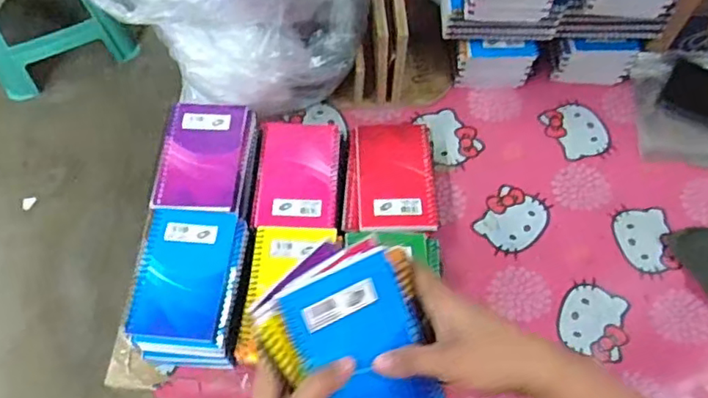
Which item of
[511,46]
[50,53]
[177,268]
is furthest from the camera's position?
[50,53]

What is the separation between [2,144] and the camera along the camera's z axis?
1511mm

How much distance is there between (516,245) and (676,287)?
177mm

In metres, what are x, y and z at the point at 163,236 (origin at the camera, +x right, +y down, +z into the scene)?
(-0.188, 0.038, 0.585)

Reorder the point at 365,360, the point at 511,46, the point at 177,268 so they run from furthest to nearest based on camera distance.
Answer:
the point at 511,46 > the point at 177,268 > the point at 365,360

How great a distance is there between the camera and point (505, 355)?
1.288 feet

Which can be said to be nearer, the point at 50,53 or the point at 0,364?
the point at 0,364

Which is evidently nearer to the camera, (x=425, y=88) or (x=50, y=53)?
(x=425, y=88)

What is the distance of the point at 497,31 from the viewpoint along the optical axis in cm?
67.5

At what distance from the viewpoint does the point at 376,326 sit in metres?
0.415

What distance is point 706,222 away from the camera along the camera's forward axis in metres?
0.659

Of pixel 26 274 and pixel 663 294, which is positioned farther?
pixel 26 274

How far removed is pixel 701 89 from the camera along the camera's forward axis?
2.535ft

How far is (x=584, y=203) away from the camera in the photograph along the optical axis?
0.664 m

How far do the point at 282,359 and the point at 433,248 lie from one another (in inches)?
9.52

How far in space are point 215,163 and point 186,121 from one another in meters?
0.065

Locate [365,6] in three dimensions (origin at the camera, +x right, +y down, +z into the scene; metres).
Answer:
(0.013, -0.215, 0.670)

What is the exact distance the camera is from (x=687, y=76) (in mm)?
781

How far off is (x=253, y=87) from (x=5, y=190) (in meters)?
1.117

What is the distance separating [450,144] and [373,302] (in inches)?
13.30

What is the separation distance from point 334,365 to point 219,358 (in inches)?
8.06

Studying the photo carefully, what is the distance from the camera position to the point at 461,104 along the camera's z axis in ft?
2.410

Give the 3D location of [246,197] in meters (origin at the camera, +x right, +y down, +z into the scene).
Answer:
(-0.112, -0.001, 0.622)
